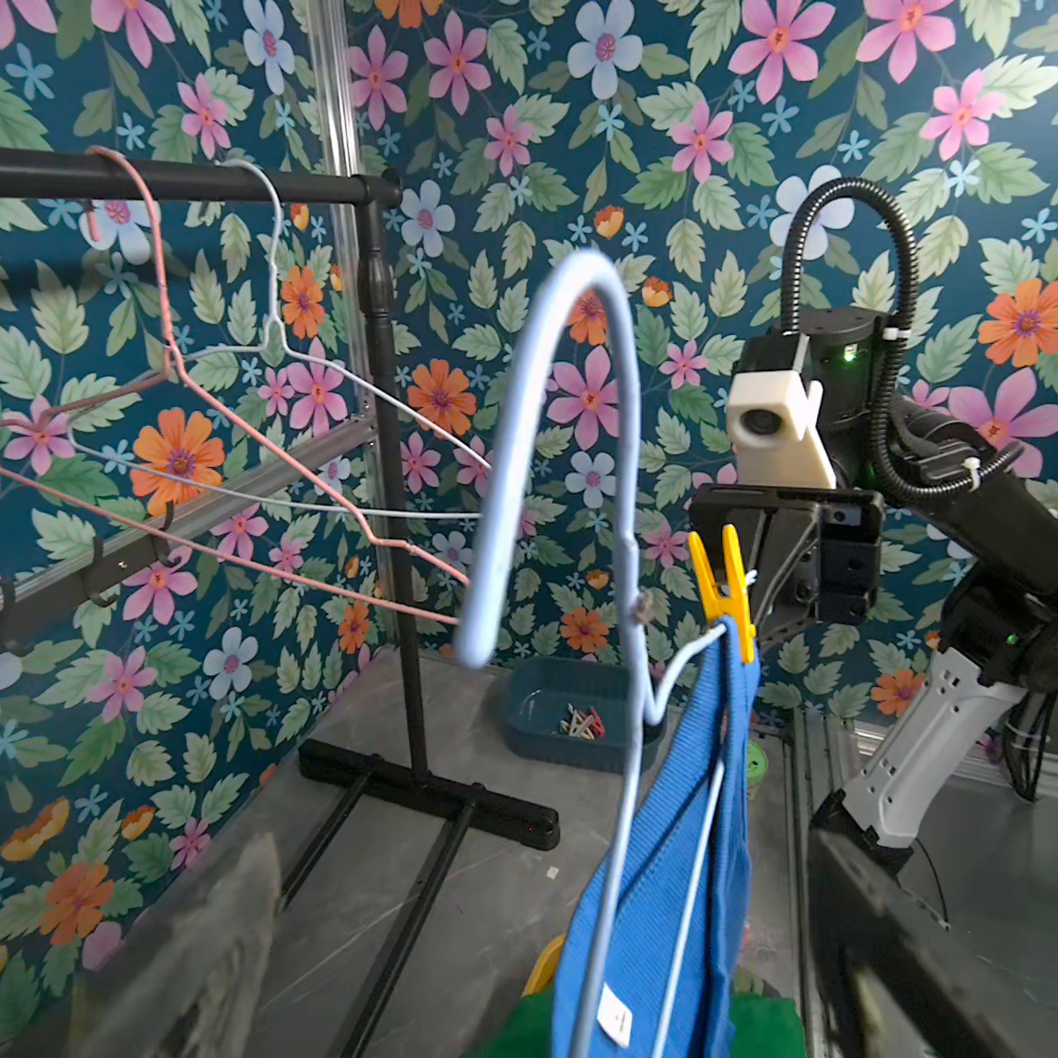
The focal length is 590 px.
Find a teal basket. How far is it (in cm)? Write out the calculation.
Location: (551, 685)
Endpoints: (557, 762), (574, 660)
Apparent span = √((574 - 557)² + (762 - 660)²) = 103 px
True span ≈ 17.1 cm
Depth = focal length × true span / apparent span = 590 × 17.1 / 103 = 98.0 cm
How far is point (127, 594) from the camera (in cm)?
63.9
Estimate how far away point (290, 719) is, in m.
0.925
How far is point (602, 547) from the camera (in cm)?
100.1
